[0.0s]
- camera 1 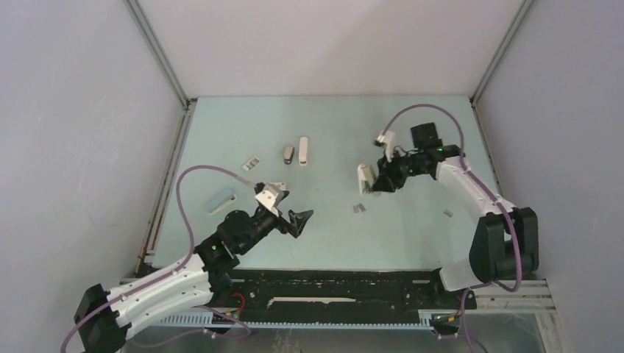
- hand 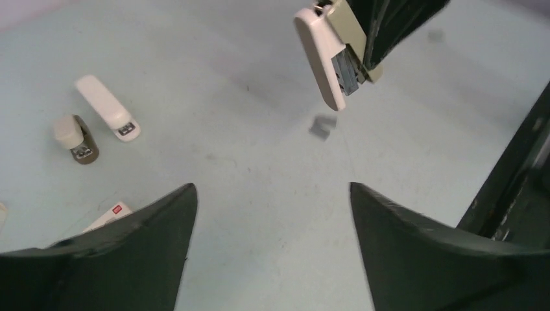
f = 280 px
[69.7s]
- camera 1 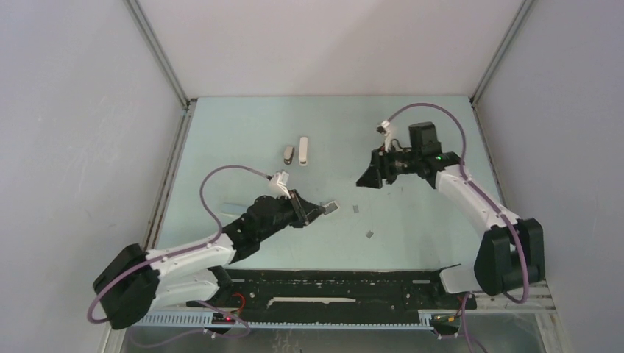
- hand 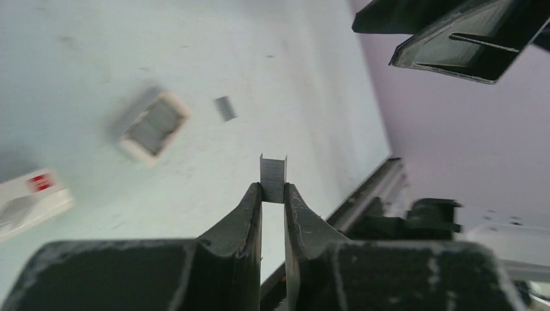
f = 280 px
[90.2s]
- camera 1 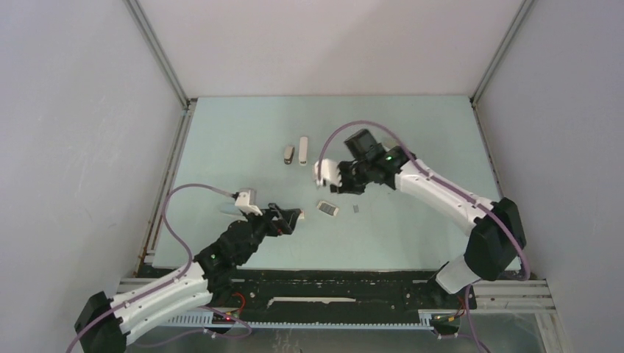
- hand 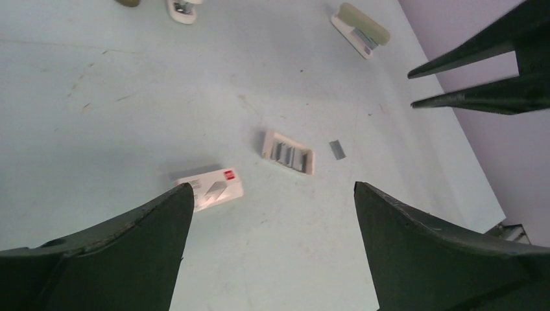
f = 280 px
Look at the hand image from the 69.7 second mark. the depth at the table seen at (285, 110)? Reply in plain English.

Judging by eye, the table seen at (285, 110) is 15.3 inches from the camera.

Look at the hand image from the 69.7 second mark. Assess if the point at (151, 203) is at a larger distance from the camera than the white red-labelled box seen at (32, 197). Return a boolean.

True

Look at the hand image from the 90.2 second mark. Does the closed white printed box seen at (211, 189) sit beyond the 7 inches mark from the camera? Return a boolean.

True

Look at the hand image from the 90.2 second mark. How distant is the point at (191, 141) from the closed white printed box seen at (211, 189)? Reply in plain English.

The distance from the closed white printed box seen at (211, 189) to the point at (191, 141) is 2.2 inches.

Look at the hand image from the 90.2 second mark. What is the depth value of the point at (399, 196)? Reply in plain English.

Judging by eye, the point at (399, 196) is 16.5 inches from the camera.

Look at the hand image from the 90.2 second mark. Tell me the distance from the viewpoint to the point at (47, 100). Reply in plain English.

The range from the camera to the point at (47, 100) is 8.2 inches.

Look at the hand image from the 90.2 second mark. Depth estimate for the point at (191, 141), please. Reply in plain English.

Seen from the camera, the point at (191, 141) lies at a depth of 10.3 inches.

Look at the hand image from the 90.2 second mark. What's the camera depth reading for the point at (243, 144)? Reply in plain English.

From where the picture was taken, the point at (243, 144) is about 11.6 inches away.

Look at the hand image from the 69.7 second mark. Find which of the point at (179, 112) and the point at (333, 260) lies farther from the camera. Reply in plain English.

Of the pair the point at (179, 112) and the point at (333, 260), the one farther out is the point at (179, 112).

